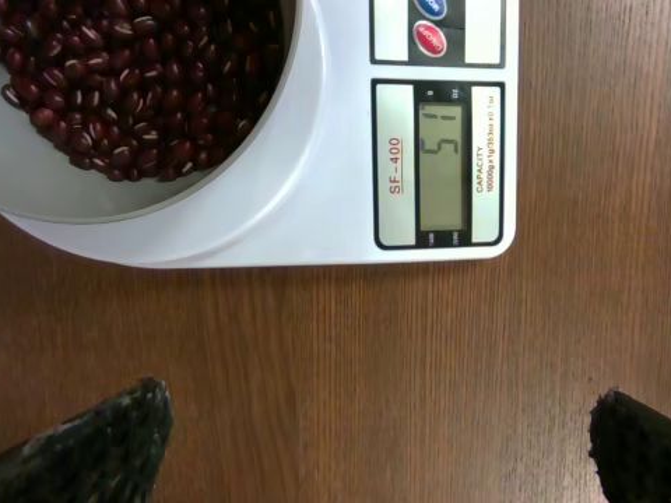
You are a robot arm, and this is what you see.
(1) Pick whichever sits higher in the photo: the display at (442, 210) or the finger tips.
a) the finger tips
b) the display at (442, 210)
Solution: b)
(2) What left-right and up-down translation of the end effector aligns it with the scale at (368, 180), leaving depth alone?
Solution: Left: 0.8 cm / up: 1.7 cm
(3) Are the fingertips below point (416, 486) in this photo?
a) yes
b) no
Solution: b)
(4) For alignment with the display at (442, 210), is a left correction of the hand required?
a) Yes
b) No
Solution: b)
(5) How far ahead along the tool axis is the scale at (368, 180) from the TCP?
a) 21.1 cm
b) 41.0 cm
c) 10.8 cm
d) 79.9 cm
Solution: c)
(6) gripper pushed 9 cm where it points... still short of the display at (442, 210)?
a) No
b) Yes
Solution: b)
